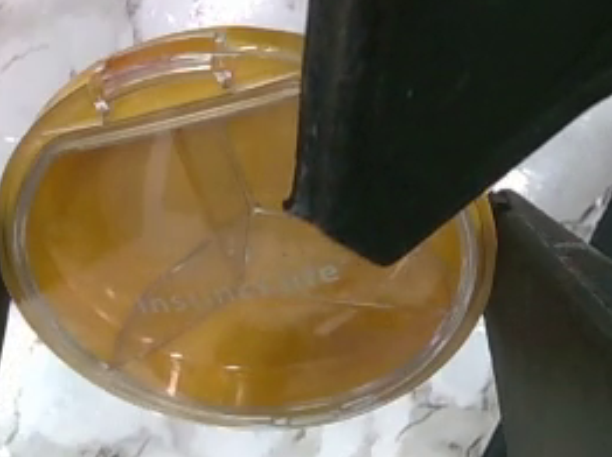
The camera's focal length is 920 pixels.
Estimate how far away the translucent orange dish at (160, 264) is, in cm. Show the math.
Actual span: about 7.0 cm
Edges: (62, 93), (401, 393)
Span in pixels = sqrt((401 - 62)^2 + (393 - 93)^2) = 453 px
Depth = focal length * actual span / span in pixels = 920 * 7.0 / 453 = 14.2 cm
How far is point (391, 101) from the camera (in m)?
0.08
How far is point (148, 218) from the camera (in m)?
0.13
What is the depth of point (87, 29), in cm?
34.6
